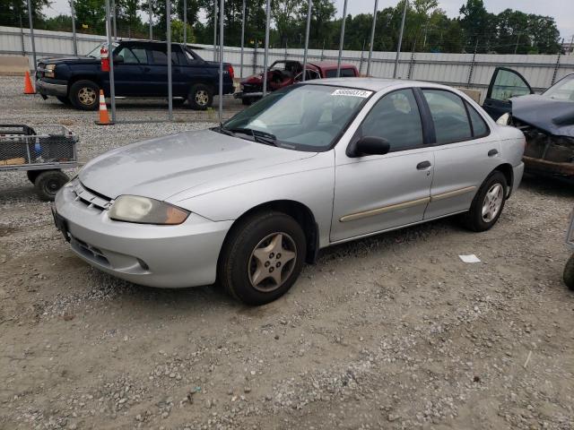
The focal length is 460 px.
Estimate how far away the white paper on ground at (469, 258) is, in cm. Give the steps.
Edge pixels: (460, 258), (479, 258)
True span ≈ 18.6 cm
Span in pixels = 479 − 460 = 19 px
Depth = focal length × true span / span in pixels = 460 × 18.6 / 19 = 450.3 cm
